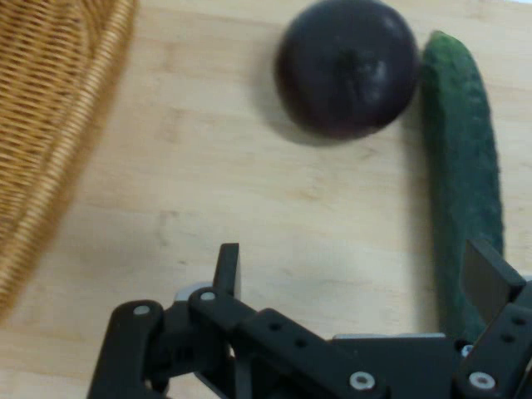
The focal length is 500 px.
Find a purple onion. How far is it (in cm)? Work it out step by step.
Position in the image: (348, 67)
Opposite edges: (275, 70), (418, 70)
Size in pixels = 418 - 275 = 143 px
Real size ≈ 8.1 cm
Distance = focal length · real size / size in pixels = 500 · 8.1 / 143 = 28.3 cm
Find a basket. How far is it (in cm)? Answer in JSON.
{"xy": [50, 125], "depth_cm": 31.4}
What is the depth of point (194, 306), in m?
0.131
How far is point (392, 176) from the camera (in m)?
0.318
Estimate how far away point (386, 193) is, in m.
0.314
